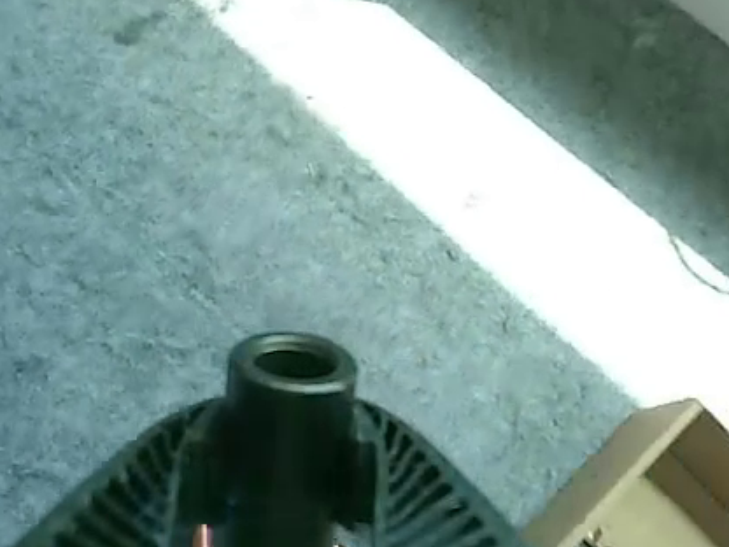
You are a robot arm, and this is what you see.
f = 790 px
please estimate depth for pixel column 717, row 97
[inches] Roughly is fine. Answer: 17 in.
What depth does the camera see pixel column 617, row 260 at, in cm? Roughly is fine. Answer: 39 cm.
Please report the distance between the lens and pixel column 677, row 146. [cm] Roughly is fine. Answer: 42 cm.
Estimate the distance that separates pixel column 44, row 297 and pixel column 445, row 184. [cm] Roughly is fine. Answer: 19 cm.
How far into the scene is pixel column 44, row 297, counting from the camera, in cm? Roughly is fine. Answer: 34 cm.
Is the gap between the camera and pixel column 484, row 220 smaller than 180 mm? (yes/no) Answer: No.
